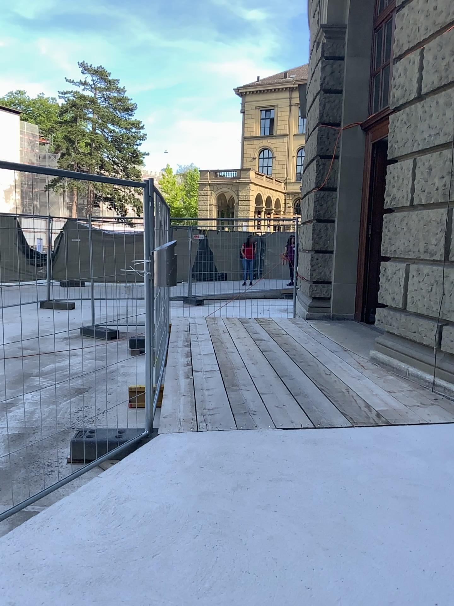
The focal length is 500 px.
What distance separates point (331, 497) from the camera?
2689 mm

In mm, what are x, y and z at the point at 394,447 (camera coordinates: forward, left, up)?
(3275, -1099, -982)

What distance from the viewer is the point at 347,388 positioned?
14.6 ft

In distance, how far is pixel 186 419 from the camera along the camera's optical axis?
12.5 ft

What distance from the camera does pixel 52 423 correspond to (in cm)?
424

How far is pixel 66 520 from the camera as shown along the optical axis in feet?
8.21

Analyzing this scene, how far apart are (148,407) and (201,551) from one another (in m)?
1.44

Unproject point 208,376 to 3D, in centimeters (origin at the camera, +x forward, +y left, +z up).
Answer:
(485, 17, -77)

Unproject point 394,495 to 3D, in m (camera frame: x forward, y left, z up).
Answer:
(2.71, -0.91, -1.07)

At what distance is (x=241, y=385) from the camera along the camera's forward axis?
4.55 metres

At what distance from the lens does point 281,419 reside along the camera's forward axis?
3793 mm

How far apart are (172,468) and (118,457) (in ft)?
1.95

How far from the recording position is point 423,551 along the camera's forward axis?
89.1 inches

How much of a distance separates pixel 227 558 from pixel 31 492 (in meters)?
1.61

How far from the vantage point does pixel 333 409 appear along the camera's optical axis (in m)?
3.98

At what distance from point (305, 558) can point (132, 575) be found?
0.75 m
